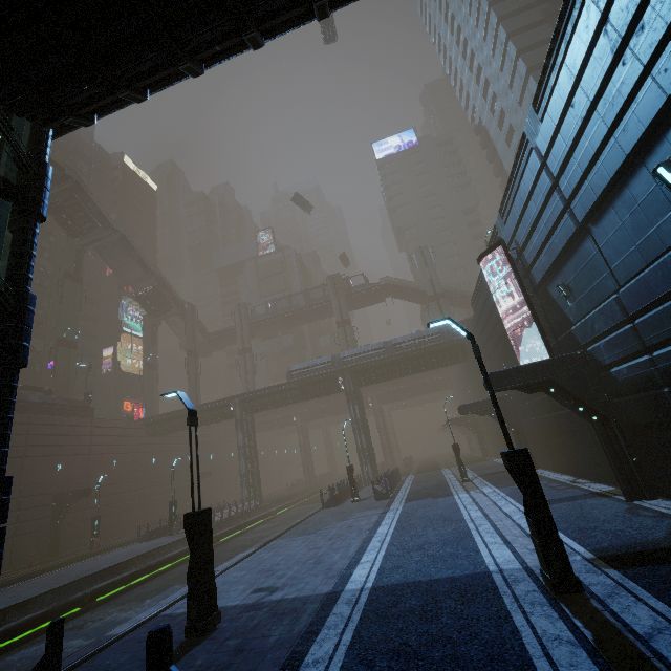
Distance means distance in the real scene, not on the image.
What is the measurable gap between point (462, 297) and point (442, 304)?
4.35 m

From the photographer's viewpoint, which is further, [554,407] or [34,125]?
[554,407]

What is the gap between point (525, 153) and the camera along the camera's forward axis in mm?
13188

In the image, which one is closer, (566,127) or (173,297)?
(566,127)

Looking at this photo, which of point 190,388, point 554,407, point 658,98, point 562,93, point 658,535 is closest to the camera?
point 658,98

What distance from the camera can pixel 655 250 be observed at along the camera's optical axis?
8.16 metres

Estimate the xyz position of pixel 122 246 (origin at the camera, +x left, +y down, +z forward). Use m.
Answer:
(28.66, -11.90, 45.06)

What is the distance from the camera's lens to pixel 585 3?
7.96 metres

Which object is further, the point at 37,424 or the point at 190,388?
the point at 190,388

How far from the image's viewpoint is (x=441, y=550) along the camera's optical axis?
973 cm

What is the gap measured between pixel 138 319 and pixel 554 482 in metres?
63.7

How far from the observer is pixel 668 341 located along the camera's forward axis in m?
8.36

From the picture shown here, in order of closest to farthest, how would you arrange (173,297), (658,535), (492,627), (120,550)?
(492,627) → (658,535) → (120,550) → (173,297)

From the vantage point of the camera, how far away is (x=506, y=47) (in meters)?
39.3

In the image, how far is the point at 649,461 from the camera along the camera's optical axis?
1062cm

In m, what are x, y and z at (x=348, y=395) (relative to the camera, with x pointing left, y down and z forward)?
(-1.43, 6.58, 36.59)

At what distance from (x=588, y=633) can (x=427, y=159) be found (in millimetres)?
81475

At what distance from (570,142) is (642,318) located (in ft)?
17.8

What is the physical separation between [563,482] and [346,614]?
13.7 metres

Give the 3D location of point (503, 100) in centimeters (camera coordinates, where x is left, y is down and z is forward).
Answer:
(-2133, -2984, 4253)

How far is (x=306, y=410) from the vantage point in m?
57.6

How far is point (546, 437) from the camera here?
1912 centimetres

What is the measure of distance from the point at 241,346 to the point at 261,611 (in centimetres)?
4767
